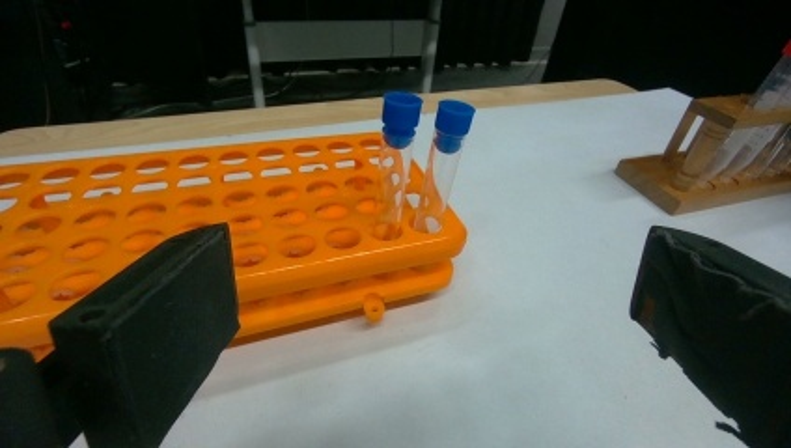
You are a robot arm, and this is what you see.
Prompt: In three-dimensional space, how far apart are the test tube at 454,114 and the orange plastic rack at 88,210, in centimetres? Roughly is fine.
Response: 19

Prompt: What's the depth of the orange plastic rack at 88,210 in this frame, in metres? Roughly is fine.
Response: 0.20

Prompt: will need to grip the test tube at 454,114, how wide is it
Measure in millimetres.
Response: 14

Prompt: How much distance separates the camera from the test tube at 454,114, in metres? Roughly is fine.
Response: 0.17

